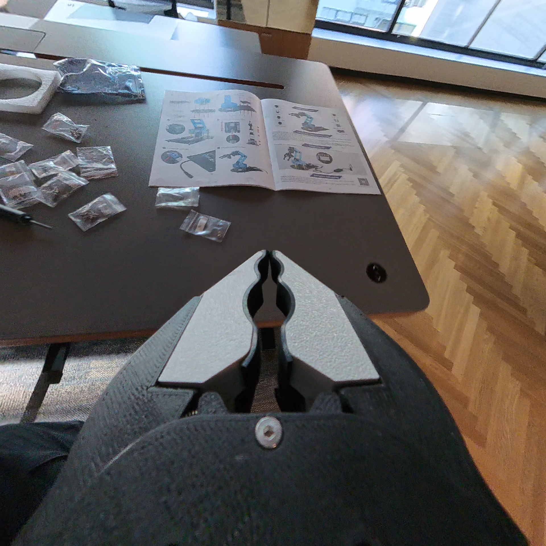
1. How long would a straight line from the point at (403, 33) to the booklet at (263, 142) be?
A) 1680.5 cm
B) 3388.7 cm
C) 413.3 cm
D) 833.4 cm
C
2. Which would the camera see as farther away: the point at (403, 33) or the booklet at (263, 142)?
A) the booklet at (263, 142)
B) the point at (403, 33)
B
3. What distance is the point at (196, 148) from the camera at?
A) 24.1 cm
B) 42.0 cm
B
